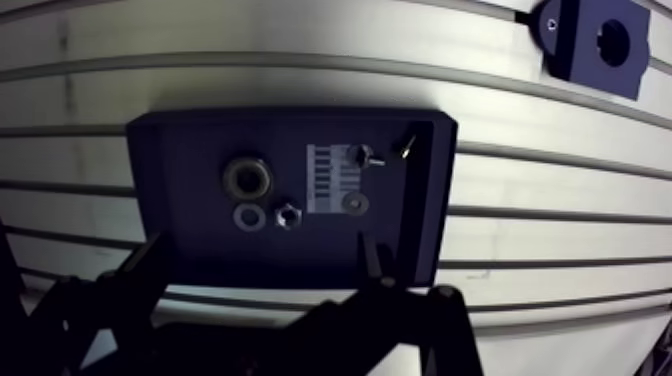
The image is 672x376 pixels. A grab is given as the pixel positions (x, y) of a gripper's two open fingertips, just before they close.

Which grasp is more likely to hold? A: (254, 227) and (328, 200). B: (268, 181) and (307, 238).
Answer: A

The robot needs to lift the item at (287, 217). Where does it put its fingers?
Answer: [[280, 245], [300, 174]]

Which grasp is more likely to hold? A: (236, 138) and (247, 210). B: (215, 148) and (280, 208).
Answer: A

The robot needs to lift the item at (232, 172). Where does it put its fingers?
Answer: [[249, 136], [250, 209]]

